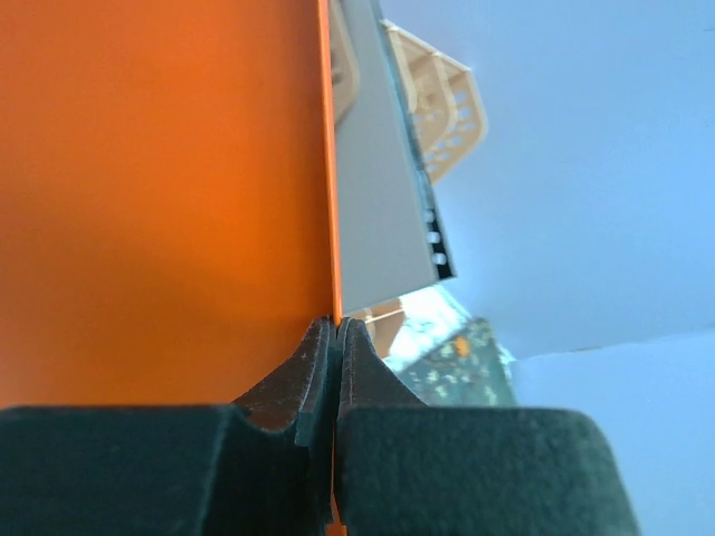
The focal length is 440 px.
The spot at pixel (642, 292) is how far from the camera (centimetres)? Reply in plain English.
Relative to the camera, the spot at pixel (642, 292) sits at a depth of 79.5 centimetres.
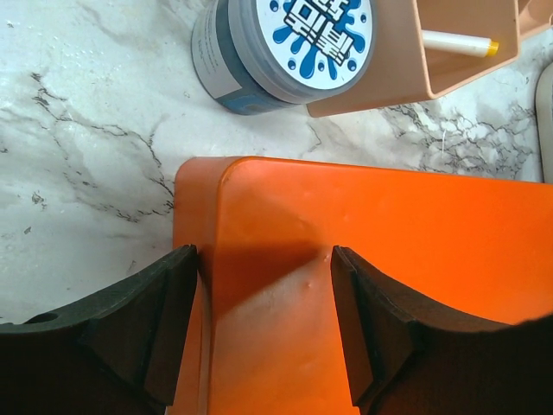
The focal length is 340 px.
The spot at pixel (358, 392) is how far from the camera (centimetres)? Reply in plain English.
Relative to the camera, the spot at pixel (358, 392) sits at a depth of 10.5 centimetres.
